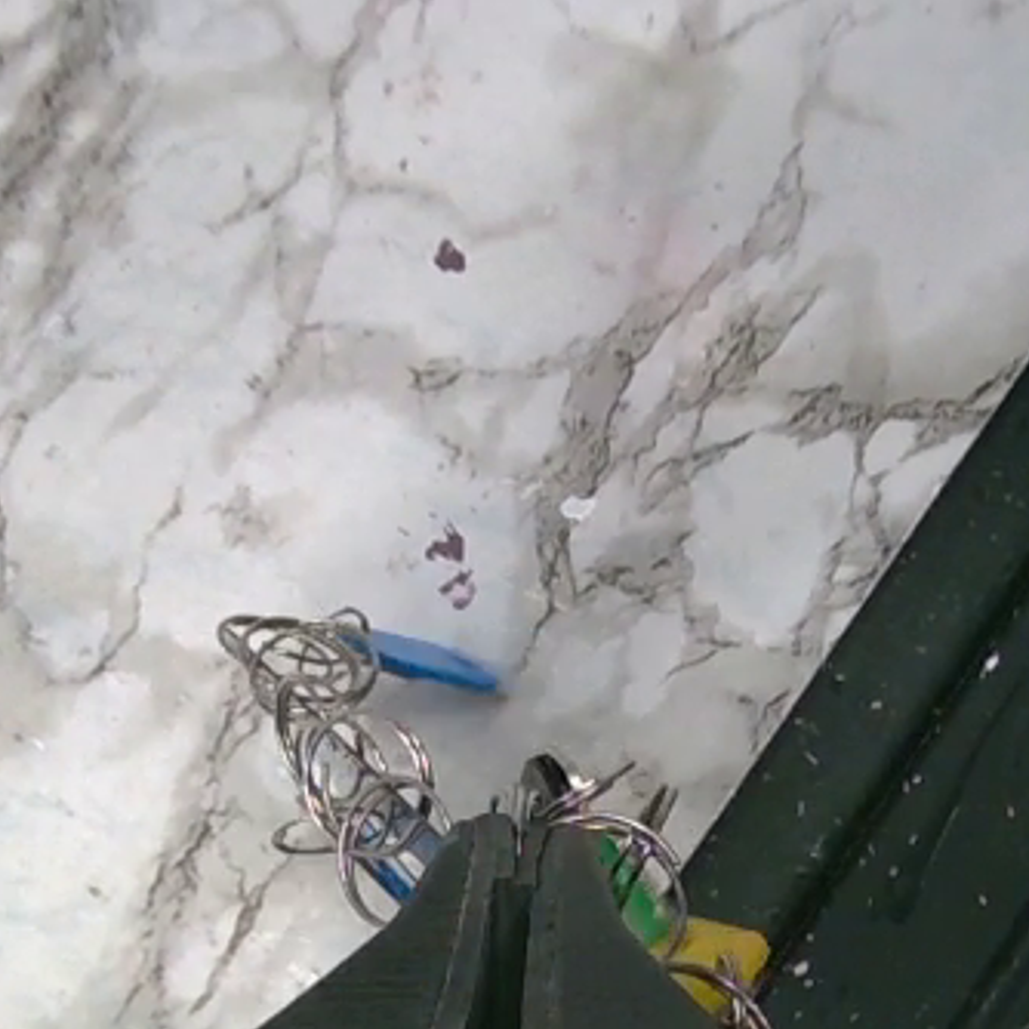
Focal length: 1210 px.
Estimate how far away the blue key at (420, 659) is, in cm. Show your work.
True size: about 3.7 cm
Edge pixels: (350, 642), (496, 679)
Size in the image = sqrt((496 - 350)^2 + (679 - 642)^2) = 151 px
Depth = focal length * true size / size in the image = 1210 * 3.7 / 151 = 29.6 cm
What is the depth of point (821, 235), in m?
0.314
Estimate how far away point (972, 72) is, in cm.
32.1
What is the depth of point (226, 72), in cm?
32.8
